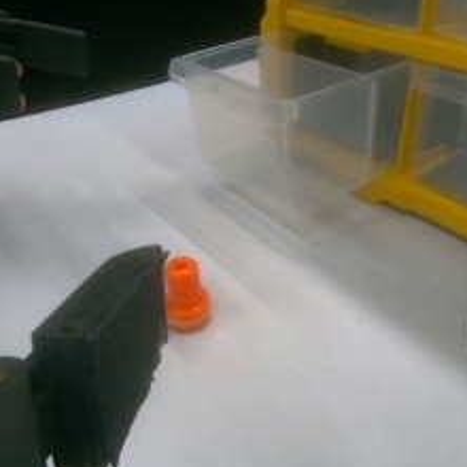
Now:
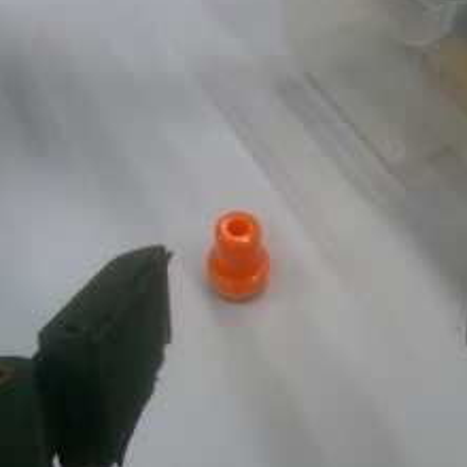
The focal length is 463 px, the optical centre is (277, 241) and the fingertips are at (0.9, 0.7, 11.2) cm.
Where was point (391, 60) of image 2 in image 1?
[279, 162]
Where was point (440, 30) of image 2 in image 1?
[291, 118]
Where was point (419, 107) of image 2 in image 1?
[296, 182]
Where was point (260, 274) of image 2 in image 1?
[204, 307]
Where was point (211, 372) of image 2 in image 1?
[173, 384]
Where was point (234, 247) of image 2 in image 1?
[181, 280]
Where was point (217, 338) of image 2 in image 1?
[175, 362]
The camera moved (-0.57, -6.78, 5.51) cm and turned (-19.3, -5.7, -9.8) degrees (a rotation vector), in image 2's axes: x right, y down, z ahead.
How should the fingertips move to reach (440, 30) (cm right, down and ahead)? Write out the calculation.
Match in image 1: (291, 118)
Lens distortion: small
With the camera's turn undone = (291, 118) rotated by (19.3, 5.7, 9.8) degrees = (384, -66)
Parallax in y = -66 - 30 = -96 px
Pixels from centre = -66 - 241 = -307 px
Depth = (focal length * move down - pixels from centre * move ahead) / parallax = (463 * (-6.78) - (-307) * 5.51) / (-96) = (-3139.14 - (-1691.57)) / (-96) = -1447.57 / (-96) = 15.1 cm
Right of the camera = (x - centre x) * depth / focal length = (440 - 277) * 15.1 / 463 = 5.3 cm
Down from the camera = (y - centre y) * depth / focal length = (30 - 241) * 15.1 / 463 = -6.9 cm
From the fingertips = (right, down, depth) - fingertips = (5.3, -6.9, 15.1) - (0.9, 0.7, 11.2) = (4.4, -7.6, 3.9) cm
If I closed now, would that point be between the fingertips? no
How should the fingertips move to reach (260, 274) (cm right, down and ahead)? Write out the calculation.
Match in image 1: (204, 307)
Lens distortion: small
With the camera's turn undone = (204, 307) rotated by (19.3, 5.7, 9.8) degrees = (254, 141)
Parallax in y = 141 - 274 = -133 px
Pixels from centre = 141 - 241 = -100 px
Depth = (focal length * move down - pixels from centre * move ahead) / parallax = (463 * (-6.78) - (-100) * 5.51) / (-133) = (-3139.14 - (-551)) / (-133) = -2588.14 / (-133) = 19.5 cm
Right of the camera = (x - centre x) * depth / focal length = (260 - 277) * 19.5 / 463 = -0.7 cm
Down from the camera = (y - centre y) * depth / focal length = (274 - 241) * 19.5 / 463 = 1.4 cm
From the fingertips = (right, down, depth) - fingertips = (-0.7, 1.4, 19.5) - (0.9, 0.7, 11.2) = (-1.6, 0.7, 8.3) cm
If I closed now, would that point be between the fingertips? no
